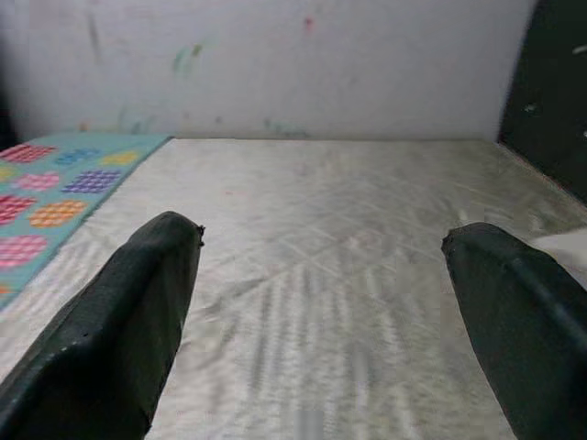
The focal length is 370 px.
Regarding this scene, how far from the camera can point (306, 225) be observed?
890 mm

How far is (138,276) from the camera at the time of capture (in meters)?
0.068

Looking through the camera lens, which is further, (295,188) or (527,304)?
(295,188)

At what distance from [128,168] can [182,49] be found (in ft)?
1.515

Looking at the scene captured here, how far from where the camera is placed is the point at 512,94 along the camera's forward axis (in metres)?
1.263

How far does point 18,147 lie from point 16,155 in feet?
0.253

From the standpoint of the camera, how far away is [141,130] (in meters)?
1.434

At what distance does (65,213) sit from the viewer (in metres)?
0.940

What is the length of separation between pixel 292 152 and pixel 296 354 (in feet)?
2.725

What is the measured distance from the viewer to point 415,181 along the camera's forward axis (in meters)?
1.102

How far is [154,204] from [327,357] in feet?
2.059

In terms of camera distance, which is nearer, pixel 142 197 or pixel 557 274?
pixel 557 274

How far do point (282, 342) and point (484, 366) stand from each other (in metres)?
0.534

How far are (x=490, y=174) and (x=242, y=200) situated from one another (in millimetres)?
747

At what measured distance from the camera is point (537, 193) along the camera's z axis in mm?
1032

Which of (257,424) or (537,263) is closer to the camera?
(537,263)

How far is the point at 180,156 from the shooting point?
1.255 meters

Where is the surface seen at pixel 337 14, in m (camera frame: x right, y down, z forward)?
(0.141, -0.663, 1.217)

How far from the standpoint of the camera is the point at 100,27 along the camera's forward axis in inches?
49.74

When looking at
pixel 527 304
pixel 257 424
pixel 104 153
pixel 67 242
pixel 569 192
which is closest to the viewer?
pixel 527 304

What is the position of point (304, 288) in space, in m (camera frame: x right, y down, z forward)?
(0.018, 0.131, 0.702)

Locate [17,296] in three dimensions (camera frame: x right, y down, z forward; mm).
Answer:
(-505, 142, 687)

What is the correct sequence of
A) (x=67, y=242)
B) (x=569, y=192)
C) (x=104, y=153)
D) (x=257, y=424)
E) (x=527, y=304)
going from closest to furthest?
1. (x=527, y=304)
2. (x=257, y=424)
3. (x=67, y=242)
4. (x=569, y=192)
5. (x=104, y=153)
